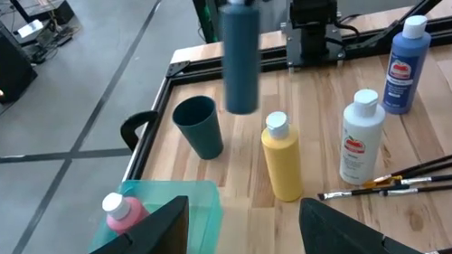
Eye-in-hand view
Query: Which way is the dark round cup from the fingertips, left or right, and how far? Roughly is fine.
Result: Close to 4cm left.
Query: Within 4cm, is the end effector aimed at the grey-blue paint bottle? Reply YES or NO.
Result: NO
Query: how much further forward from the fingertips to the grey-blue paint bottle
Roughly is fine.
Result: Around 29cm to go.
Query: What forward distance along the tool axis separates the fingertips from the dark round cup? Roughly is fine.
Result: That'd be 40cm.
